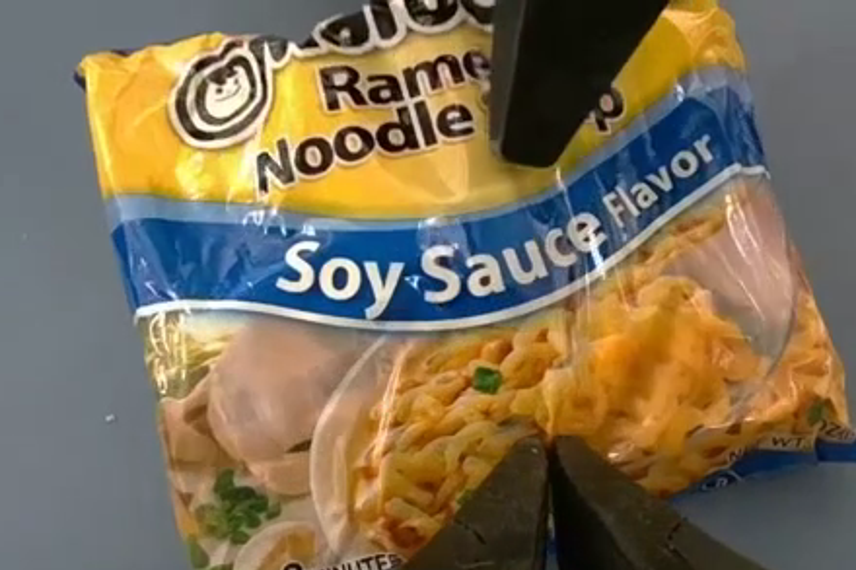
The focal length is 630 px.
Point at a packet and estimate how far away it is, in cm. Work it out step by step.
Pixel: (415, 302)
Edge pixels: (143, 341), (773, 196)
Apparent size = sqrt((773 - 143)**2 + (341 - 196)**2) = 646 px
Physical size ~ 11.3 cm
Depth = focal length * physical size / apparent size = 630 * 11.3 / 646 = 11.0 cm
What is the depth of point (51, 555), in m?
0.123
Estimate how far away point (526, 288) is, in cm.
10.9
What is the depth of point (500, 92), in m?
0.099
